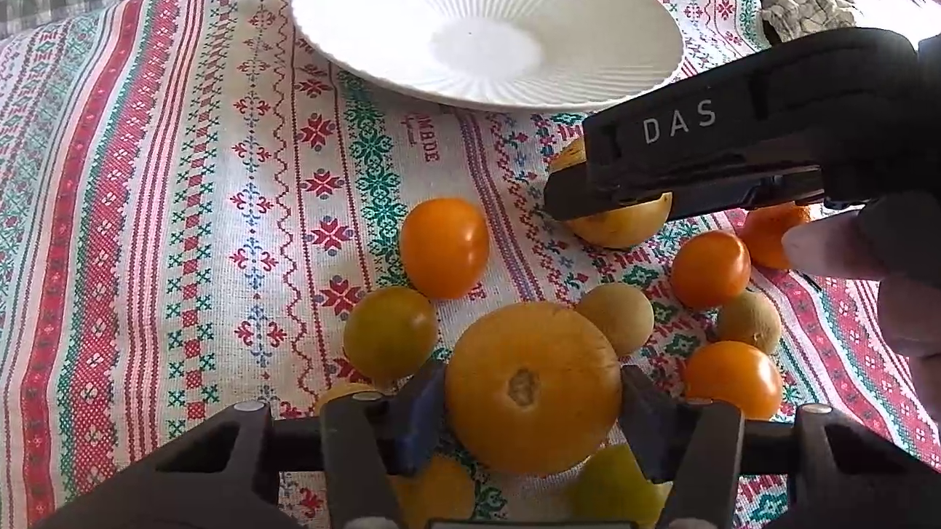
(1) How wide does the large round orange fruit located at (x=533, y=376) measure in cm?
Solution: I'd put it at 4.5 cm.
(2) Which is the closer of the two, the large round orange fruit located at (x=533, y=376) or the white ribbed plate located at (x=481, y=18)?
Solution: Going with the large round orange fruit.
(3) Please give distance of the large round orange fruit located at (x=533, y=376) from the white ribbed plate located at (x=481, y=18). (in cm)
Solution: Roughly 25.2 cm.
